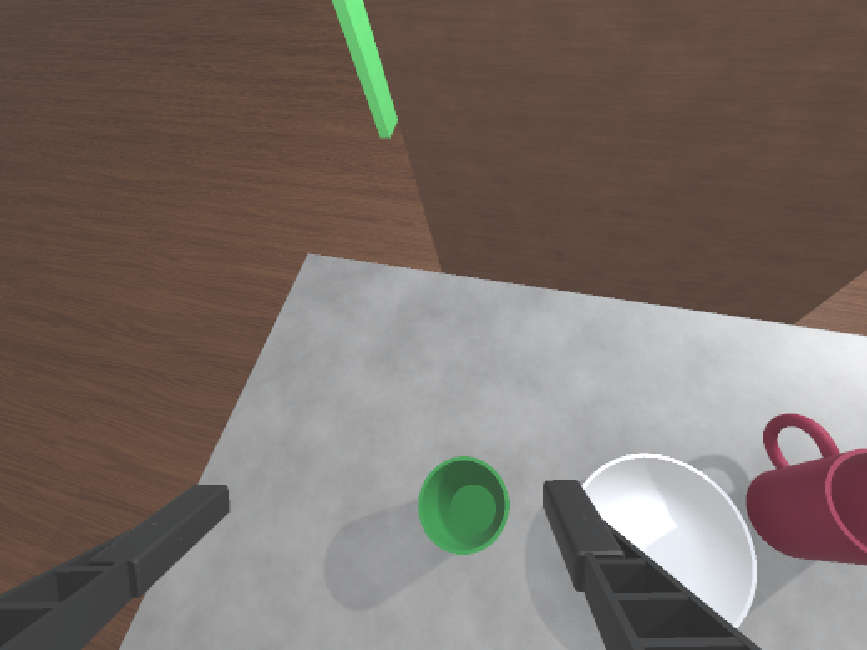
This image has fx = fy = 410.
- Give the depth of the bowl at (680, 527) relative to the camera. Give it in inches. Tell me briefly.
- The depth is 13.6 inches.
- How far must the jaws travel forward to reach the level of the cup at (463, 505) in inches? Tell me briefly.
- 9.5 inches from the fingertips.
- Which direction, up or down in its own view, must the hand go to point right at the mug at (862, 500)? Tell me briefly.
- Shift down, then it points at the mug at (862, 500).
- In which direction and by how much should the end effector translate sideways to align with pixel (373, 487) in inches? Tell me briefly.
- It comes to 2.5 inches left.
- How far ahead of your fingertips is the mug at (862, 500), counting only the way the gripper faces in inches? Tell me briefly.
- Close to 7.1 inches.
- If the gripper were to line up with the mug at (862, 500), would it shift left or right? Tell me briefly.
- Right, I think.
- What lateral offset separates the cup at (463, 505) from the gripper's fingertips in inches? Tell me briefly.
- Close to 0.9 inches right.
